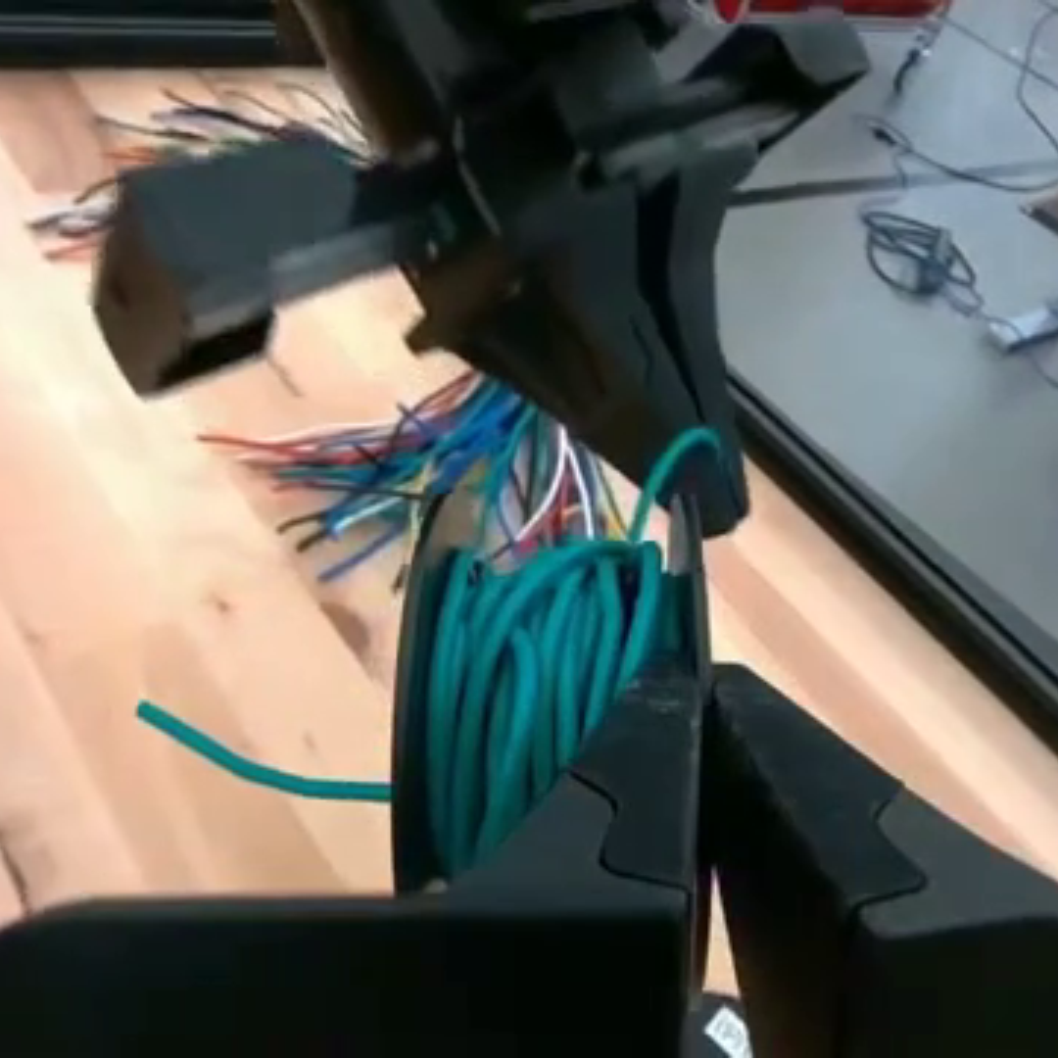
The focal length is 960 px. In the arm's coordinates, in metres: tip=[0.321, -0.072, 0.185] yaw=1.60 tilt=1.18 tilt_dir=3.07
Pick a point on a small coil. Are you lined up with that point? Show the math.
Small coil: at (536, 692)
Going straight down, the gripper lands: below the image
Gap right in the image ≈ -0.019 m
Gap up in the image ≈ -0.001 m
Image right, in the arm's axes = (cos(yaw), sin(yaw)) = (cos(1.60), sin(1.60)) = (-0.029, 1.000)
Image up, in the arm's axes = (-sin(yaw), cos(yaw)) = (-1.000, -0.029)
Move = gap right × image right + gap up × image up = -0.019 × (-0.029, 1.000) + (-0.001) × (-1.000, -0.029) = (0.002, -0.019) m
Target = tip + move = (0.321, -0.072) + (0.002, -0.019) = (0.323, -0.091) m
Distance to move = √(0.002² + (-0.019)²) = 0.019 m
Lined up (within 0.02 m)? 0.019 < 0.02, so yes
